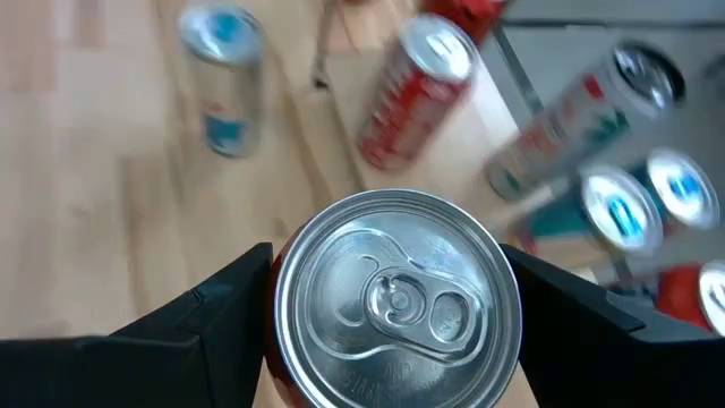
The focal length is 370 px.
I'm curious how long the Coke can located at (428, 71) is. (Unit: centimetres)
I'd say 12.6 centimetres.

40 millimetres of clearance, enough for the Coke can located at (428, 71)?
no

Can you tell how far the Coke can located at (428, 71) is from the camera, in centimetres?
Around 23.5 centimetres.

